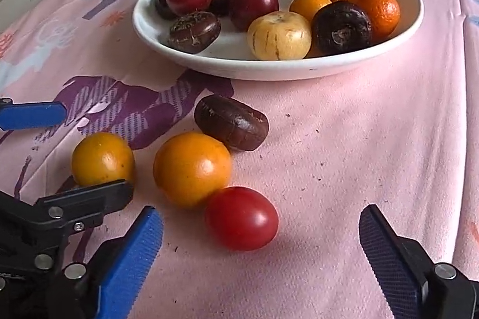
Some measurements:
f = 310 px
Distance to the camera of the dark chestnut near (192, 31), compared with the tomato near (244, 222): farther.
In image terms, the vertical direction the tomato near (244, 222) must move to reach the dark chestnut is up.
